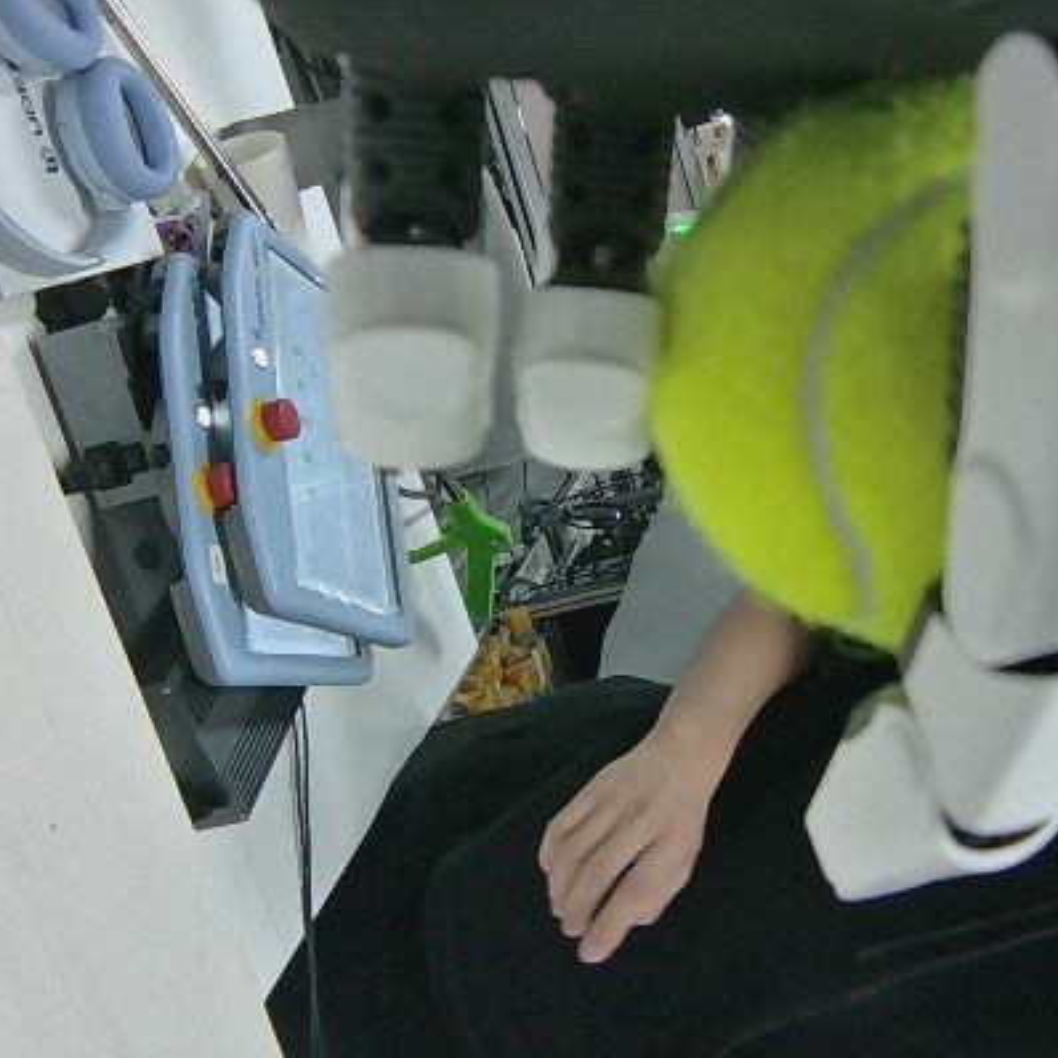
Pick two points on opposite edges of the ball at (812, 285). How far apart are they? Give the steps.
Actual size ≈ 5.2 cm
Edges: (791, 609), (824, 102)
Size in pixels = √((824 − 791)² + (609 − 102)²) = 508 px
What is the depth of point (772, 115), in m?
0.119
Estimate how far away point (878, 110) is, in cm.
10.9
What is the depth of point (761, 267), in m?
0.116
